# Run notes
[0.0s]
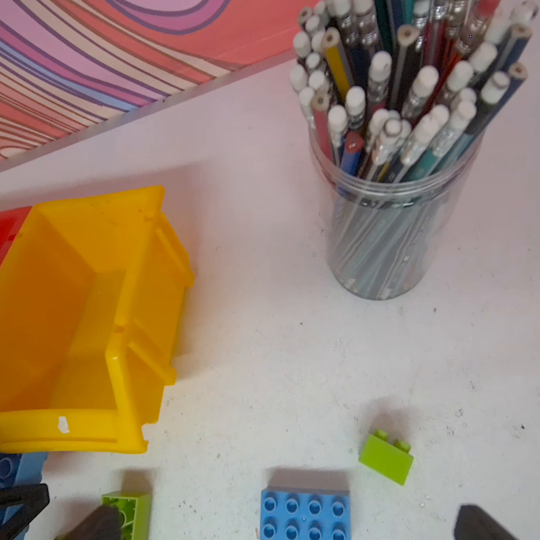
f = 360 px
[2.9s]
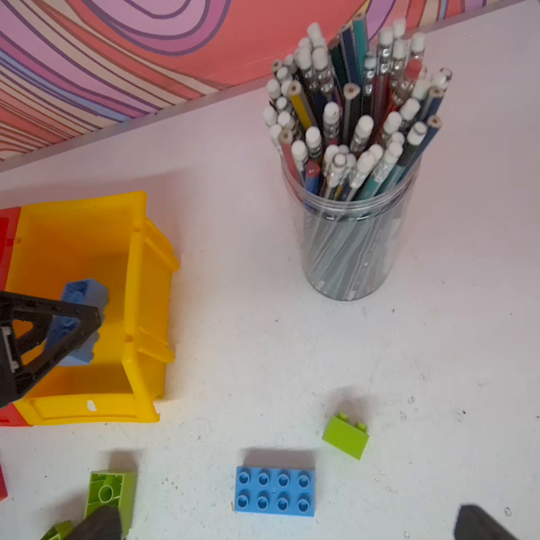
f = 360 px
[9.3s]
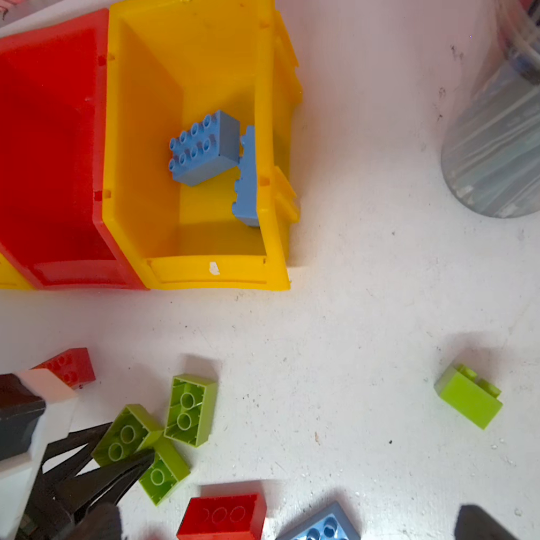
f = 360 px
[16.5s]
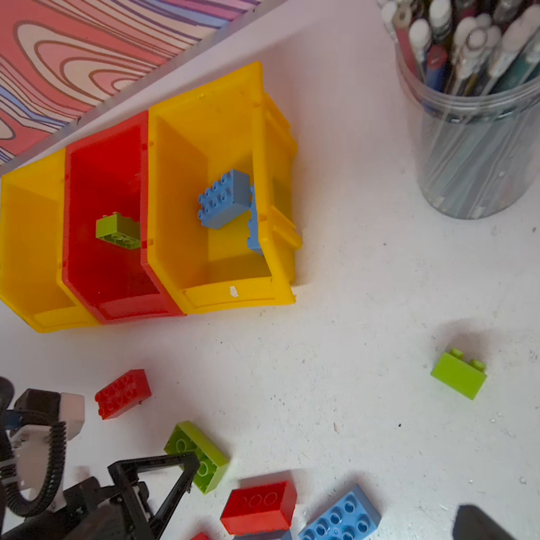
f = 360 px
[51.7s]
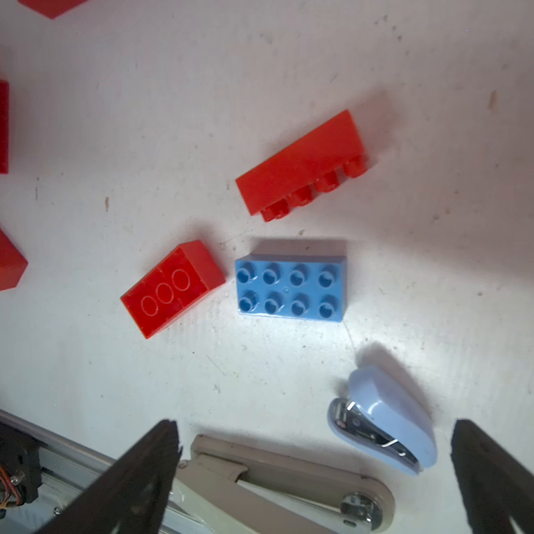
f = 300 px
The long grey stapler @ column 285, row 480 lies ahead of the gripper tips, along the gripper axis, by 6.3 centimetres.
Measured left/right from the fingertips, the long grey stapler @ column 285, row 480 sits 1.6 centimetres left.
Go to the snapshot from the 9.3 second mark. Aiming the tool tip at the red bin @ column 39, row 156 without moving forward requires 21.2 centimetres left and 6.4 centimetres up.
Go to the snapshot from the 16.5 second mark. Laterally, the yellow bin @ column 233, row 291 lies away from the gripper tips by 4.1 centimetres left.
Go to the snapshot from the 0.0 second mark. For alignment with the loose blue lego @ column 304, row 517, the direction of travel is right.
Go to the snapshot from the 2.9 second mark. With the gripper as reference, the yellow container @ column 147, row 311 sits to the left.
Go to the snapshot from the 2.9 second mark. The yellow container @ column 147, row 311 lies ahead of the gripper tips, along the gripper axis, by 22.4 centimetres.
